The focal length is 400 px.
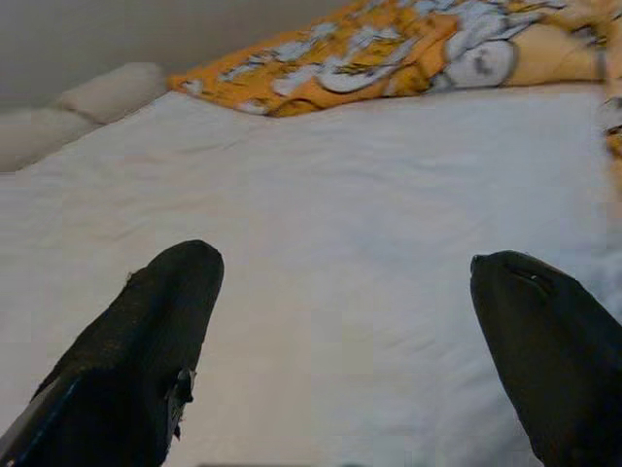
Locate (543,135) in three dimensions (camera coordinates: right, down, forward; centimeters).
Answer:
(28.8, -12.8, 50.0)

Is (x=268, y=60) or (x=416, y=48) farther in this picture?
(x=268, y=60)

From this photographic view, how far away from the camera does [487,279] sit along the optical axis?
0.317 ft

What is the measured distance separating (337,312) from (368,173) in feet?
0.76

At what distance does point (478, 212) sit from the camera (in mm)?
434

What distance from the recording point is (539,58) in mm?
573

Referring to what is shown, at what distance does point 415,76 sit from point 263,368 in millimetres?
540

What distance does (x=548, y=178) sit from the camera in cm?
44.3

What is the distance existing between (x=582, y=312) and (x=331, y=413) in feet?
0.91

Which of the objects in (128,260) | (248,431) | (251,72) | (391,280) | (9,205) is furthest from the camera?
(251,72)

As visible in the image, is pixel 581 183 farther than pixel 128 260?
No

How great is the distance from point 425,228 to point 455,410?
188 mm

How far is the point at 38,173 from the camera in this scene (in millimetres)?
891

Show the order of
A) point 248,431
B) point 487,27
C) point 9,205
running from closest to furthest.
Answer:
point 248,431 < point 487,27 < point 9,205

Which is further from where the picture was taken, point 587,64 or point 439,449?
point 587,64

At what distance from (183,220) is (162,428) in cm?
53.4

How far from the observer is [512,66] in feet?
1.94

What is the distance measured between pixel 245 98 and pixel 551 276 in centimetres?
87.8

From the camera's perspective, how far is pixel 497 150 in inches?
19.91

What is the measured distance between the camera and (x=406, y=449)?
1.012ft

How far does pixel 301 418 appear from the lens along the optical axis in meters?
0.32

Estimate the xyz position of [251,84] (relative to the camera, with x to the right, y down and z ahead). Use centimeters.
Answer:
(-15.6, -36.7, 95.4)

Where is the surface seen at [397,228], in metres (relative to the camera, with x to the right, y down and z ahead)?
(0.092, -0.009, 0.447)
